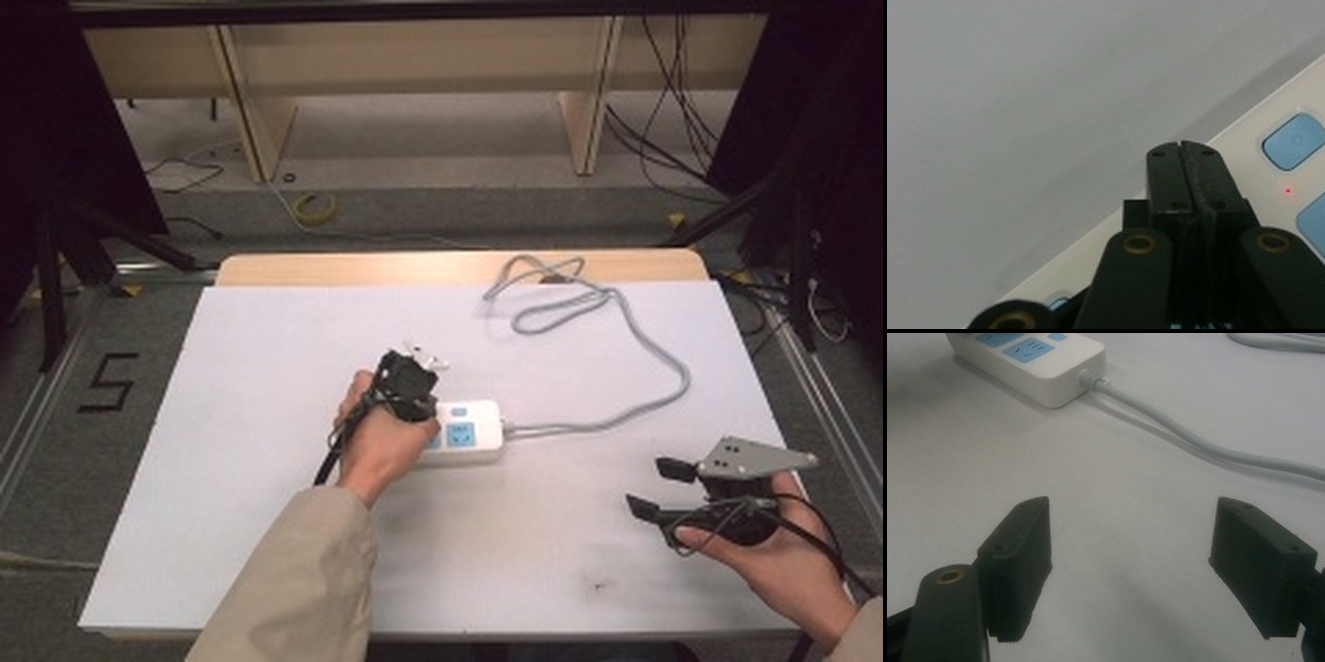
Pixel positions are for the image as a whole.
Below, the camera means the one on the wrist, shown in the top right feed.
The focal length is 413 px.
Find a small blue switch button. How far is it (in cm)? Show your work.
Pixel: (1297, 143)
Edge pixels: (1270, 161), (1319, 121)
Size in the image = sqrt((1319 - 1270)^2 + (161 - 121)^2) = 63 px
Physical size: about 1.9 cm
Distance = focal length * physical size / size in the image = 413 * 1.9 / 63 = 12.5 cm
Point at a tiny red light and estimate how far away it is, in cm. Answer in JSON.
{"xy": [1287, 191], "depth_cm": 11.4}
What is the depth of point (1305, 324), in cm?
5.4
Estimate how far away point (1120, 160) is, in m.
0.155
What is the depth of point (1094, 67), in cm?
17.2
